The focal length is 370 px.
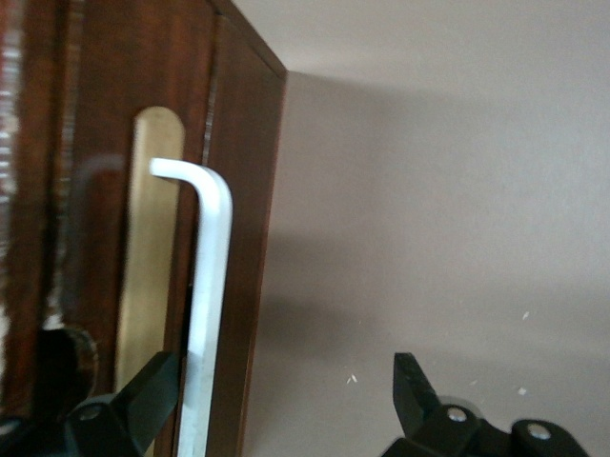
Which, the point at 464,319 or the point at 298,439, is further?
the point at 298,439

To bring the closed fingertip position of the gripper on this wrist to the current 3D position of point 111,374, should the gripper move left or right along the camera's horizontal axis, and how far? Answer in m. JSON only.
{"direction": "left", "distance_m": 0.068}

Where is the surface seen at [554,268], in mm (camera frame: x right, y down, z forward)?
(169, 25, 252)

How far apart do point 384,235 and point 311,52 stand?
0.153m

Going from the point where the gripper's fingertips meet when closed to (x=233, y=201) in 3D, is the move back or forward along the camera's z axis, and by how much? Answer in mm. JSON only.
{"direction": "forward", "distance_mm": 68}

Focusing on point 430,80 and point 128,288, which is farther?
point 430,80

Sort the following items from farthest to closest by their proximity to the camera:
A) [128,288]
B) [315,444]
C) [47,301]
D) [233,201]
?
[315,444] → [233,201] → [128,288] → [47,301]

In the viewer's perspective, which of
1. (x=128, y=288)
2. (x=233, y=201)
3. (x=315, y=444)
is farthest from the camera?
(x=315, y=444)

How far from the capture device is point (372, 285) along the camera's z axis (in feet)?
0.932

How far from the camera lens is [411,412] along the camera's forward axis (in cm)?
12.3

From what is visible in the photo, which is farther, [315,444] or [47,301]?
[315,444]

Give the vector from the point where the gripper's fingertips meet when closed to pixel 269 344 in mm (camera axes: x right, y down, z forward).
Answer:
(-22, 31, 144)

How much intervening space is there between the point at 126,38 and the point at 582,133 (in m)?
0.272

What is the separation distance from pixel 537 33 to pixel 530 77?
29 millimetres

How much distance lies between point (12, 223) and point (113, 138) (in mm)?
44

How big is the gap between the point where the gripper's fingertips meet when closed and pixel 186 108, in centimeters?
12.8

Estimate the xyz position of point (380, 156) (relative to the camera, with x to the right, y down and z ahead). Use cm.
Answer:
(5.5, -5.7, 27.8)

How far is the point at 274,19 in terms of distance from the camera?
0.291 meters

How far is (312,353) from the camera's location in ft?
0.981

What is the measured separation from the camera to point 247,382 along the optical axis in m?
0.309

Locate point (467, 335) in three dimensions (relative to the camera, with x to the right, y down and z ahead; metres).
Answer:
(0.116, 0.075, 0.268)

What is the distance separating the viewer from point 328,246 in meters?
0.291

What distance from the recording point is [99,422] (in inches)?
3.94

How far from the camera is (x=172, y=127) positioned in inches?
6.11

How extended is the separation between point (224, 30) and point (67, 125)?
0.370 ft

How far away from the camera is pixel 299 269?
298 mm

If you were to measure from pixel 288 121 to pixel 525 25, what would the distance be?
178 mm
